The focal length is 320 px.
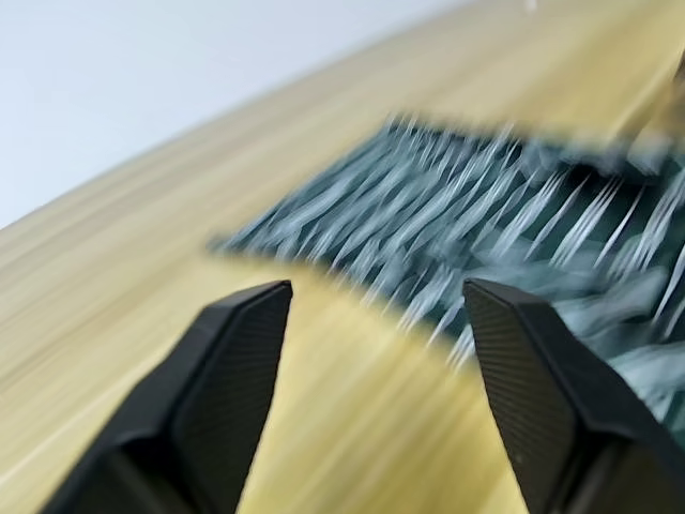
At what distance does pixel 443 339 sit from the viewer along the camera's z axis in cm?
17.5

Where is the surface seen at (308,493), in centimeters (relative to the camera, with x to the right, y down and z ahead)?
(-1.8, 9.4, 14.0)

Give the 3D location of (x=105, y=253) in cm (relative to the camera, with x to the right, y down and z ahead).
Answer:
(-28.2, -2.5, 37.3)

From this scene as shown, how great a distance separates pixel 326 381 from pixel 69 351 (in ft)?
0.769

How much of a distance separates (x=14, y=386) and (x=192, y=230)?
0.194 metres

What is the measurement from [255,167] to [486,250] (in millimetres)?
338

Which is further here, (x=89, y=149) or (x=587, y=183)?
(x=89, y=149)

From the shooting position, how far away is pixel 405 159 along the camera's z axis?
330 millimetres

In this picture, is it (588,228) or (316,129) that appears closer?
(588,228)

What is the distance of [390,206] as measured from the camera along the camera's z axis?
278 mm

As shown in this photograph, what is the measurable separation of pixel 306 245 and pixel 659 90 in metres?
0.372

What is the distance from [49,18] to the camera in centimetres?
41.4

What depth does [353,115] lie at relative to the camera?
18.76 inches

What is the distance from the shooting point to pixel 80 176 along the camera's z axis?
51.2cm

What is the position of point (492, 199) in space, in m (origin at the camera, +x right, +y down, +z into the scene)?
(0.109, -0.057, 0.248)

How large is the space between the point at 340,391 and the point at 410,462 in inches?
1.88

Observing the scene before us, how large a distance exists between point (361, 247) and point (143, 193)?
389 millimetres

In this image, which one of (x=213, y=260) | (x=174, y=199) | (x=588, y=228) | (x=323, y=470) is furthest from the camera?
(x=174, y=199)

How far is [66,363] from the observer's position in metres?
0.255

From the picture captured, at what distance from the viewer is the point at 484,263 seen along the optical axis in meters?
0.205

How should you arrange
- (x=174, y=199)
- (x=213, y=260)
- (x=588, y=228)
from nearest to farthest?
1. (x=588, y=228)
2. (x=213, y=260)
3. (x=174, y=199)

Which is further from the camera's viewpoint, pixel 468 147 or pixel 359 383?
pixel 468 147

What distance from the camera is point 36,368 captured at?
260mm
